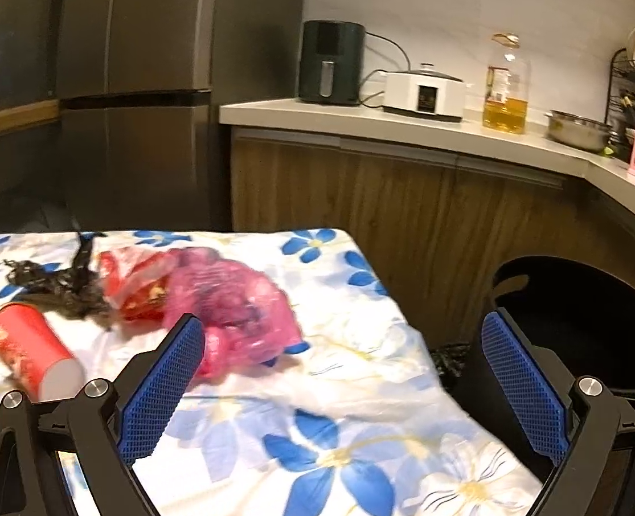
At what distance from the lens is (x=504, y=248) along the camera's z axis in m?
0.82

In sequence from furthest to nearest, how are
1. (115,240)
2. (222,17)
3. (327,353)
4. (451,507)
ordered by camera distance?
(222,17) > (115,240) > (327,353) > (451,507)

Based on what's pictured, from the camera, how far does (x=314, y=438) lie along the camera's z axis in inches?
9.22

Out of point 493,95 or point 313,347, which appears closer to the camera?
point 313,347

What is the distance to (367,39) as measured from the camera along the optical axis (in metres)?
1.15

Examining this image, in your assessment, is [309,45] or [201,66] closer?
[201,66]

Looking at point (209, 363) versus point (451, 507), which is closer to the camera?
point (451, 507)

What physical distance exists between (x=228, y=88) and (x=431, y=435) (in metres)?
0.96

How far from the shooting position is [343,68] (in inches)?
40.60

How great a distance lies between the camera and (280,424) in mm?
243

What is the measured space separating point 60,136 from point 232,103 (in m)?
0.74

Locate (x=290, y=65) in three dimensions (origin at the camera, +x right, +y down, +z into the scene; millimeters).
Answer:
(-119, -745, 1207)

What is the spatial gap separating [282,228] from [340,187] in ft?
0.71

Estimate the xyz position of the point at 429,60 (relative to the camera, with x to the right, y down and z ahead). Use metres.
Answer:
(0.421, -0.746, 1.116)

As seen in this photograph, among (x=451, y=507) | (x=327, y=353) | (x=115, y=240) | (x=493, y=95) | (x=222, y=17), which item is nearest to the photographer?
(x=451, y=507)

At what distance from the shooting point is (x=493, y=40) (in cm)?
88.7

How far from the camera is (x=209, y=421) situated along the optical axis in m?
0.23

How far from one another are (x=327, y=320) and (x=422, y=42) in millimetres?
1203

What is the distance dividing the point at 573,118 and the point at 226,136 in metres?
1.14

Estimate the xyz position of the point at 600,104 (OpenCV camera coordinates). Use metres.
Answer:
(1.143, -0.591, 0.949)

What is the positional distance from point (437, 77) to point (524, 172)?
1.342 ft

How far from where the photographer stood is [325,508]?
0.18 m

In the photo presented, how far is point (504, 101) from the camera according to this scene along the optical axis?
0.92 m
